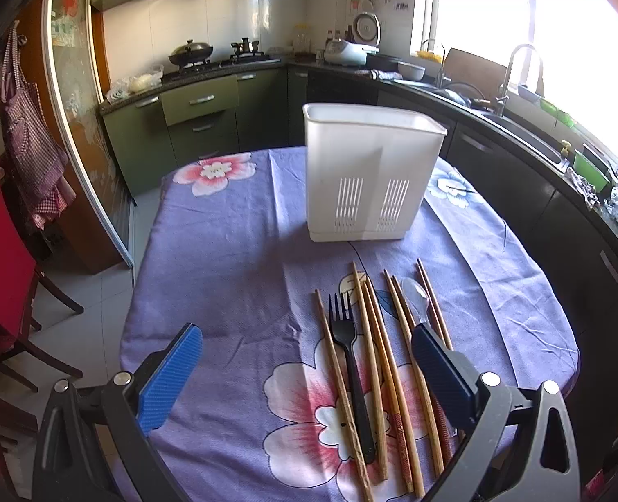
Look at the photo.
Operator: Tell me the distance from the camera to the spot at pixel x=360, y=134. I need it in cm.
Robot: 20.8 cm
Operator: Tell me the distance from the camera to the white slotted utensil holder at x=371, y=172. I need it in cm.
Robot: 24.1 cm
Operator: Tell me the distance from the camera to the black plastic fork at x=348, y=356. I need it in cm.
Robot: 21.7 cm
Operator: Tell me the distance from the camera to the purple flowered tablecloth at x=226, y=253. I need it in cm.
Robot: 30.4 cm
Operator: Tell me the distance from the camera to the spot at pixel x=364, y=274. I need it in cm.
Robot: 28.6 cm
